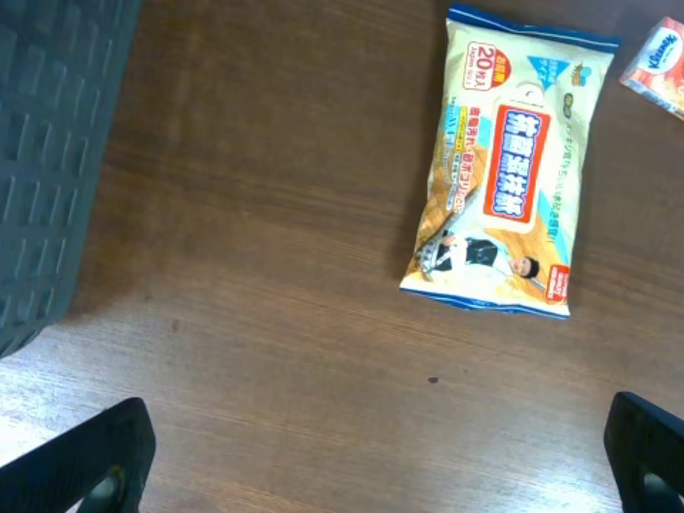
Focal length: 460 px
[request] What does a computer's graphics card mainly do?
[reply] A graphics card mainly processes and produces the images shown on a computer's screen.
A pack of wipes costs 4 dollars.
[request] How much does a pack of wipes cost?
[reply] A pack of wipes costs 4 dollars.
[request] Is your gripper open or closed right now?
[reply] Your question is about my gripper, and it is open.
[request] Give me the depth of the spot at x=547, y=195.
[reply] about 34.4 centimeters
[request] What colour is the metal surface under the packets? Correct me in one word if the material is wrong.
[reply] Wood
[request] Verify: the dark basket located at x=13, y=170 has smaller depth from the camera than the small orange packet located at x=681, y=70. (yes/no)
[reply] yes
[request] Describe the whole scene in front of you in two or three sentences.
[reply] I'm looking down at a brown wood-grain surface with a cream, orange and blue packet covered in Japanese-style writing lying on it. A small reddish package is partly visible at the upper right, and part of a dark, textured basket is at the upper left. My two black gripper fingers show at the bottom corners.
